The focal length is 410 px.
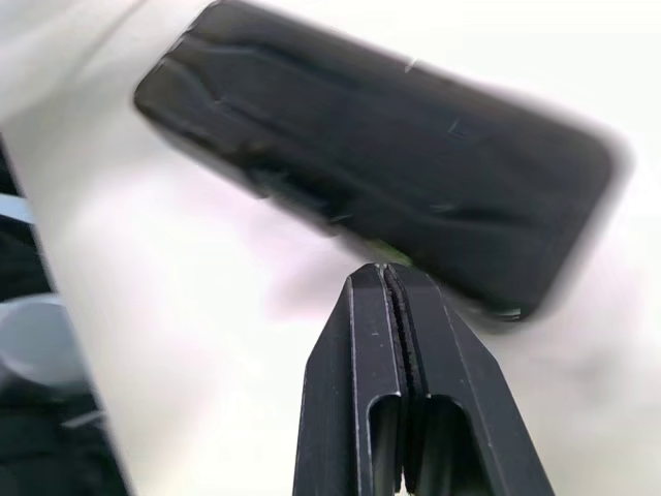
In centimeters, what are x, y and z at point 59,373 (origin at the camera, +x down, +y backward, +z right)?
(11.1, -35.4, -23.4)

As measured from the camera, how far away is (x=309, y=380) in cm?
6.2

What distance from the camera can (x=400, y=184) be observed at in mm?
126

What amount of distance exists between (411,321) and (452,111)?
3.42 inches

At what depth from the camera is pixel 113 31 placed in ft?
0.846

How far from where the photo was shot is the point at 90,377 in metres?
0.183

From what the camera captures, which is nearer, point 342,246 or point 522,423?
point 522,423

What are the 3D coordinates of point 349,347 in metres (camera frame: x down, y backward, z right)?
(0.016, -0.065, 0.004)

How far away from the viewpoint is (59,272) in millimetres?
206

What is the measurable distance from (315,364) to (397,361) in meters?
0.013

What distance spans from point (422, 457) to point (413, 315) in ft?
0.071

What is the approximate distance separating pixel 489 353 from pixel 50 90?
29.6 centimetres

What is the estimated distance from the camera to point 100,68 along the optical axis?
0.248 meters

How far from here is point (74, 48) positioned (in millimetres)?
261

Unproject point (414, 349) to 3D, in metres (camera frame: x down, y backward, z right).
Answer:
(0.016, -0.064, 0.014)

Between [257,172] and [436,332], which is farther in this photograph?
[257,172]

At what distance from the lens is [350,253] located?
6.23 inches

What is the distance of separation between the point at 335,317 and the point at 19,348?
0.392 m

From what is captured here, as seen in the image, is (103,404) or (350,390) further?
(103,404)

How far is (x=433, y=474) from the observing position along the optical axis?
61mm
